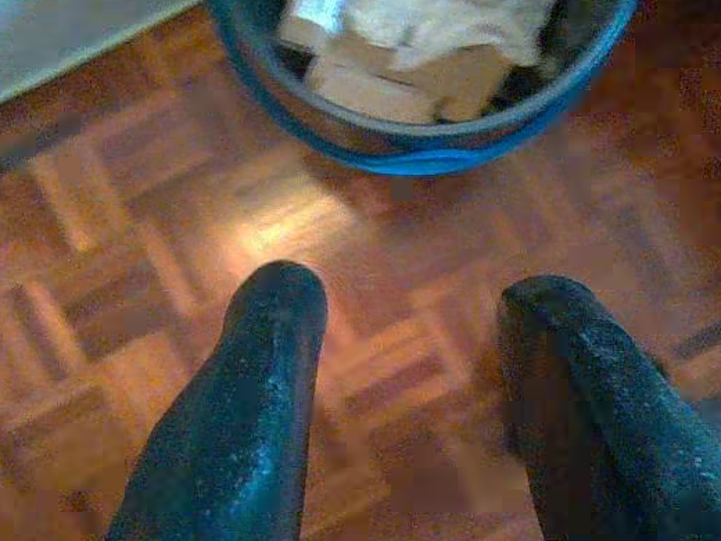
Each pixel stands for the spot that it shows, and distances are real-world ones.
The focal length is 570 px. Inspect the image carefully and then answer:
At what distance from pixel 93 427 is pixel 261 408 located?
65.7cm

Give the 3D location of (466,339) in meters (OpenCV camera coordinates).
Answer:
(0.119, 0.078, 0.634)

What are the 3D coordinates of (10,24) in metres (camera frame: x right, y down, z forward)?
(-0.302, -0.212, 0.488)

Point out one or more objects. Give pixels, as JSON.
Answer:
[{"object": "bin", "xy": [411, 143]}]

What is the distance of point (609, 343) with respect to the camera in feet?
0.236

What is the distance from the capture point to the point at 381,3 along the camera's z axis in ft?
1.599

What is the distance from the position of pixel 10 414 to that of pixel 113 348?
13.7 centimetres

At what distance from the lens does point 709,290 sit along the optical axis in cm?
63.3

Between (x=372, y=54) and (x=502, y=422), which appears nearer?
(x=372, y=54)

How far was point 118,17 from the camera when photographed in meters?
0.545

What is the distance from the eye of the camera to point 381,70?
482 millimetres

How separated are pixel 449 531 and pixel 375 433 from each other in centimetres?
13.8

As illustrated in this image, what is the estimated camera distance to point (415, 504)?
62.8cm

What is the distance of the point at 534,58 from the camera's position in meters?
0.470

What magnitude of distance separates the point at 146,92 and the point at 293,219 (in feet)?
0.717

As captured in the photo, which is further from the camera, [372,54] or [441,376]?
[441,376]

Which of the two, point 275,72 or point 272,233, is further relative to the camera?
point 272,233

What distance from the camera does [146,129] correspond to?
0.630m
